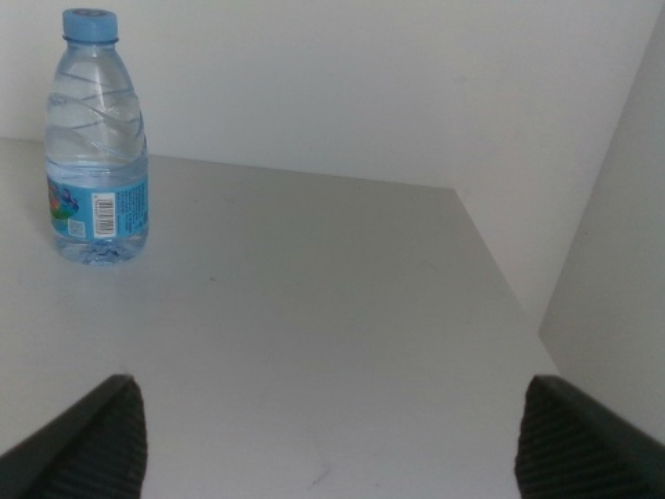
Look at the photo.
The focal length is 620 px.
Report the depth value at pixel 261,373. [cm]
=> I'd estimate 36.2 centimetres.
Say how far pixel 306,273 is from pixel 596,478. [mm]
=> I get 385 millimetres.
